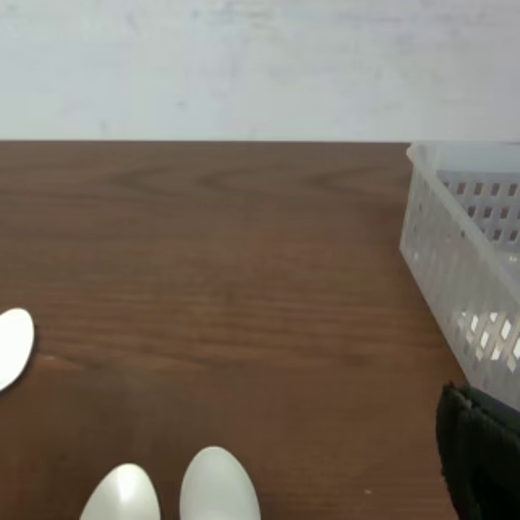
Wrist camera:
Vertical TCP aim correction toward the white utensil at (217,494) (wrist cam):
Down
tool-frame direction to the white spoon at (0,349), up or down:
Down
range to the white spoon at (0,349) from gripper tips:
10.1 inches
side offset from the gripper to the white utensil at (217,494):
0.6 inches right
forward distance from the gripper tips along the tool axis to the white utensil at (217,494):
3.9 inches
